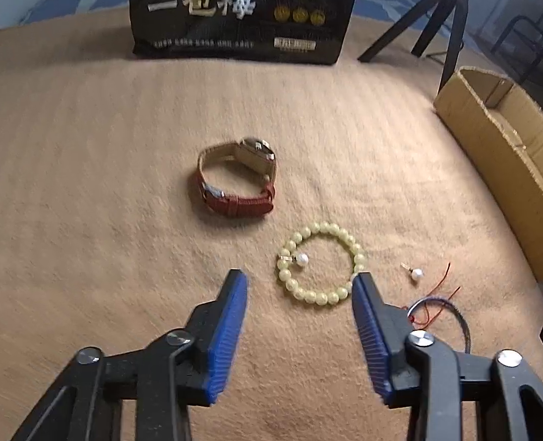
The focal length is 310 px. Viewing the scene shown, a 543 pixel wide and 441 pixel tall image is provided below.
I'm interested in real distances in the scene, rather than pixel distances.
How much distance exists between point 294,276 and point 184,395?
0.462ft

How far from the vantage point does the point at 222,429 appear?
0.495ft

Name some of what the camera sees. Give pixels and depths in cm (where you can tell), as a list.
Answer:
- pale yellow-green bead bracelet [321,262]
- tan ribbed blanket [69,166]: 20.9 cm
- wristwatch [237,183]: 23.1 cm
- tripod [440,20]: 31.3 cm

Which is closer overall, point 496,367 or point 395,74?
point 496,367

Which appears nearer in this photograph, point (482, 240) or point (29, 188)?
point (29, 188)

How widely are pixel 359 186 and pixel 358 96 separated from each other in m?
0.125

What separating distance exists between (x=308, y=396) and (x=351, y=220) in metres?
0.133

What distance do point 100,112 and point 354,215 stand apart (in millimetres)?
241

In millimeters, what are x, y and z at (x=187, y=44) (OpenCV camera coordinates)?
(-94, -186, 284)

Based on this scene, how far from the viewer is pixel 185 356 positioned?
7.8cm

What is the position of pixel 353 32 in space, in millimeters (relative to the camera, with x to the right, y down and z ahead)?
(118, -281, 389)

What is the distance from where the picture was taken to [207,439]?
0.480 feet

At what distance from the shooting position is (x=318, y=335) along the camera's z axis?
0.188 meters

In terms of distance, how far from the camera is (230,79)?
287 mm

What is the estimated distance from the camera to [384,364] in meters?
0.071

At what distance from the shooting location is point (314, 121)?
0.277m

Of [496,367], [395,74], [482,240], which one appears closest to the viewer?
[496,367]

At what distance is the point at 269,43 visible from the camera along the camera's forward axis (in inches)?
11.63
